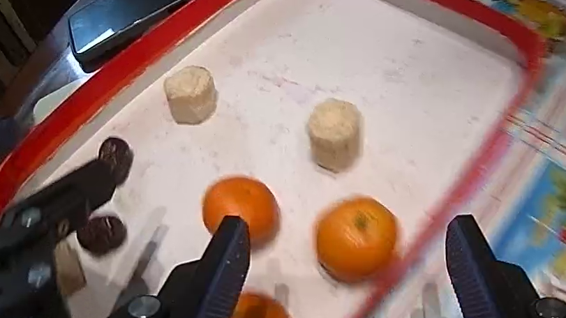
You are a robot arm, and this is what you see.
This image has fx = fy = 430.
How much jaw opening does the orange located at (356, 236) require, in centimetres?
3.5
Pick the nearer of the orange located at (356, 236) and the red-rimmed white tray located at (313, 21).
orange
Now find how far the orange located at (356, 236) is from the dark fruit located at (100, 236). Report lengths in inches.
5.0
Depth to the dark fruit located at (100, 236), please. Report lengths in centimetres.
18.2
